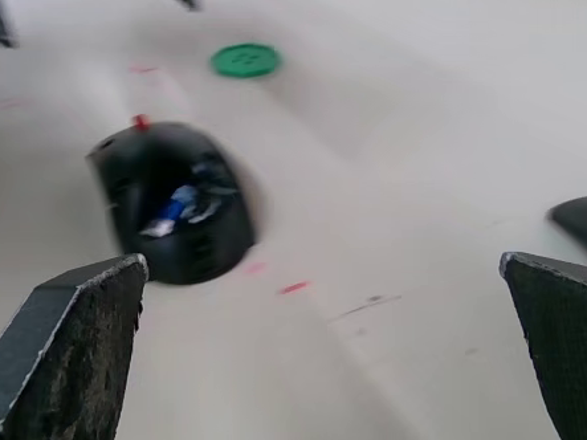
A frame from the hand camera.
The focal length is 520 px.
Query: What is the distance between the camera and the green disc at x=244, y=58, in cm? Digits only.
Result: 35.4
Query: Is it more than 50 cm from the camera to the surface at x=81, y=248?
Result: No.
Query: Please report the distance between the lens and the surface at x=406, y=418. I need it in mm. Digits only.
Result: 162
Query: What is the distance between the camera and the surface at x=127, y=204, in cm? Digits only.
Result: 21.4
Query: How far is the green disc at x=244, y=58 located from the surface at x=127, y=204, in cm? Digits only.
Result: 17.7
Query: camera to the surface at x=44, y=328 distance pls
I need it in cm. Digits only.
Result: 6.3
